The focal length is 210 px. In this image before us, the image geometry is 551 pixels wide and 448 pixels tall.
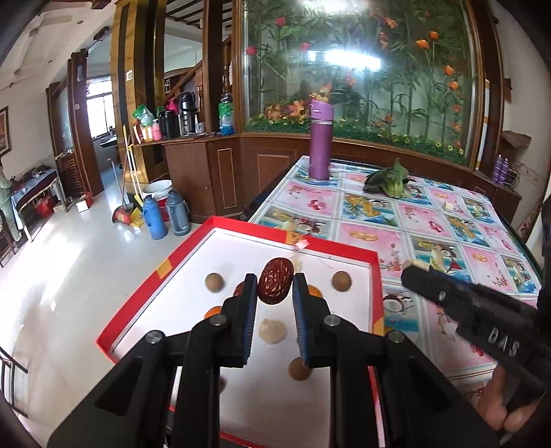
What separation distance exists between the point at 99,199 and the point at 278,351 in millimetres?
3398

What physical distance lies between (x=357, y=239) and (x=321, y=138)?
31.4 centimetres

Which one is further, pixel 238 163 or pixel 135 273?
pixel 238 163

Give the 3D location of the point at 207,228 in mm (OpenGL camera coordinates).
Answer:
(-105, -1, -326)

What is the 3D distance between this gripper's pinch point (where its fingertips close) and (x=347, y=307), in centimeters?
14.4

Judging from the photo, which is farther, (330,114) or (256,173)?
(256,173)

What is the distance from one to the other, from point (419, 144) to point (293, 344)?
61.20 inches

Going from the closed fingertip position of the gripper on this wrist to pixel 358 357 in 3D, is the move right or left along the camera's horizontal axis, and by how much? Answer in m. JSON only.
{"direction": "right", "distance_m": 0.029}

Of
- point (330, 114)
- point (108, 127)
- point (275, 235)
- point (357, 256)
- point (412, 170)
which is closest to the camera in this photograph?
point (357, 256)

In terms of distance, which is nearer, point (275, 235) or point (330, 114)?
point (275, 235)

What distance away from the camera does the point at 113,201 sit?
2246 mm

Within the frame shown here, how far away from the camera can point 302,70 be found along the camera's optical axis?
1119 mm

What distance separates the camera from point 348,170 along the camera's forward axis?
2.147 feet

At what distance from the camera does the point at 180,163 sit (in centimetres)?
149.3

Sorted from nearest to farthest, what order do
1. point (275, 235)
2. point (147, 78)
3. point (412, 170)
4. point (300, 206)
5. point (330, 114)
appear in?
point (275, 235)
point (300, 206)
point (330, 114)
point (412, 170)
point (147, 78)

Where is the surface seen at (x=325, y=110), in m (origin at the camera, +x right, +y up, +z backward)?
(0.136, 0.306, -0.483)

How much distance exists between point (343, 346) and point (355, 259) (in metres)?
0.24

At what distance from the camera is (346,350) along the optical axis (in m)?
0.06

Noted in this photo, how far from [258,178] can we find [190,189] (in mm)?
556

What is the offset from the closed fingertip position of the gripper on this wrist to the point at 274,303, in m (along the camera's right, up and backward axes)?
(0.001, -0.007, 0.017)

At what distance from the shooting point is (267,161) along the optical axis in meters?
1.47

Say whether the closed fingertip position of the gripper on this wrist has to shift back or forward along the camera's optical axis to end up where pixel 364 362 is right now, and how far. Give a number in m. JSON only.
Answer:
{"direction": "back", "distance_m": 0.076}

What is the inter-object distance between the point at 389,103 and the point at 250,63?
3.298 feet

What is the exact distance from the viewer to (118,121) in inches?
58.04

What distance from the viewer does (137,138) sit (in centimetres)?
148.5

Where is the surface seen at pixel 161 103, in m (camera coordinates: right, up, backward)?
(-1.100, 1.223, -1.616)

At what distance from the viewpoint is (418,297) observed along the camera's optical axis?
0.24 metres
